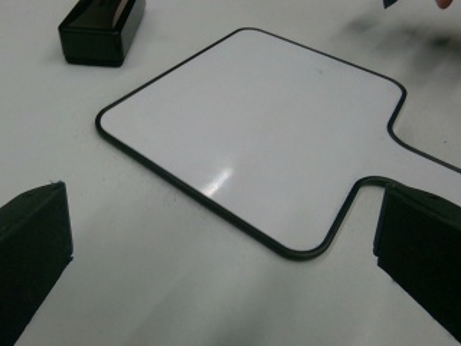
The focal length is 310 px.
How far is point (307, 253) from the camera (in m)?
0.15
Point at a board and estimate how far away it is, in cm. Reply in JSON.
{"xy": [249, 114], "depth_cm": 22.1}
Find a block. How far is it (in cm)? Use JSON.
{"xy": [101, 28], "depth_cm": 24.1}
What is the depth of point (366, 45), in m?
0.31
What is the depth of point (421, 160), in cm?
20.0
